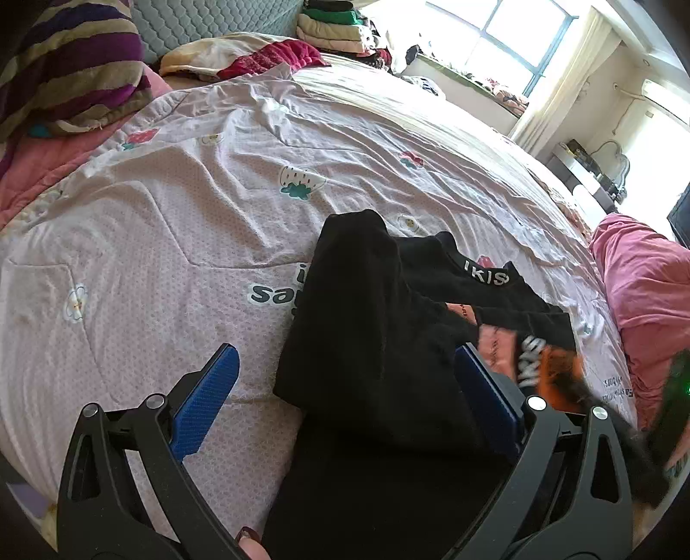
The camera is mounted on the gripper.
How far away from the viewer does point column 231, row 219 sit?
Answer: 243 mm
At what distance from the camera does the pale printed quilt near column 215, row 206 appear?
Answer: 244 mm
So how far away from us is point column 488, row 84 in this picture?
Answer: 1967 mm
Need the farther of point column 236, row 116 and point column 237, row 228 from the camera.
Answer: Point column 236, row 116
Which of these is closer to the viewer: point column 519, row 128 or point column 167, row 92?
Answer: Point column 167, row 92
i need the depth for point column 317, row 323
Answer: 162 mm
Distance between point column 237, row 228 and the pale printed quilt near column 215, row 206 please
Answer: 38 mm
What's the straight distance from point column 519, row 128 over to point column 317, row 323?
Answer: 3054 mm
